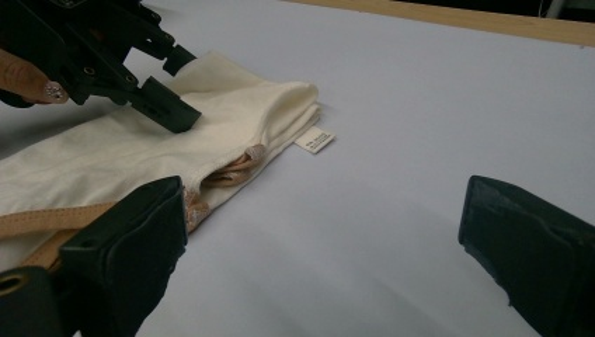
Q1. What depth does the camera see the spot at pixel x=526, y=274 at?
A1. about 2.7 in

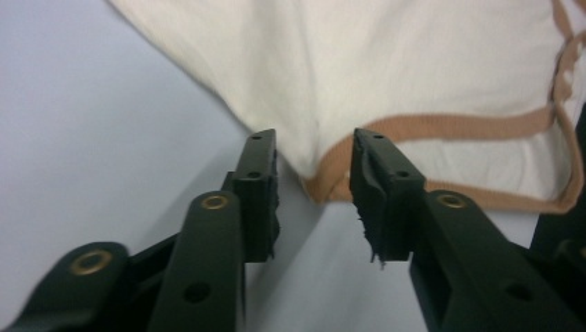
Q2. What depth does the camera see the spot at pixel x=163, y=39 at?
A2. about 5.0 in

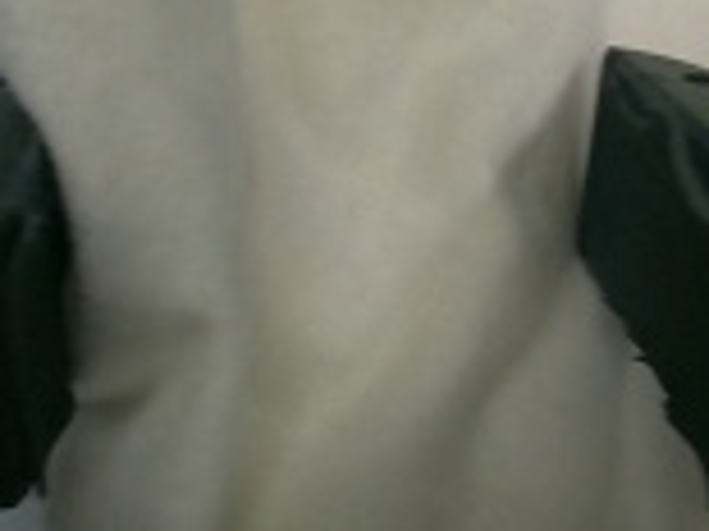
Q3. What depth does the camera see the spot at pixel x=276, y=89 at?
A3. about 3.7 in

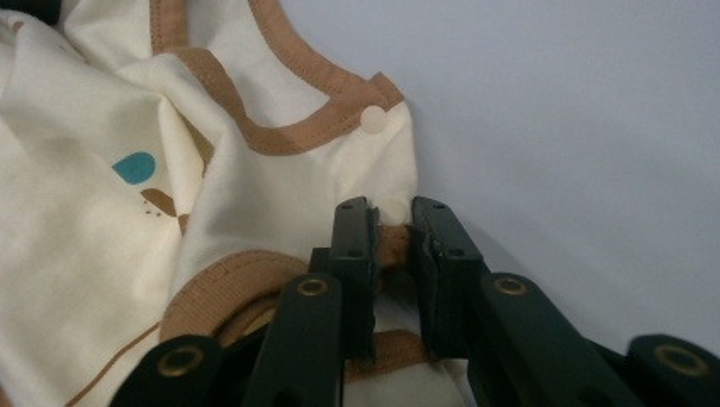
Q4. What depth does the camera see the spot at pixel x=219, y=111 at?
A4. about 4.5 in

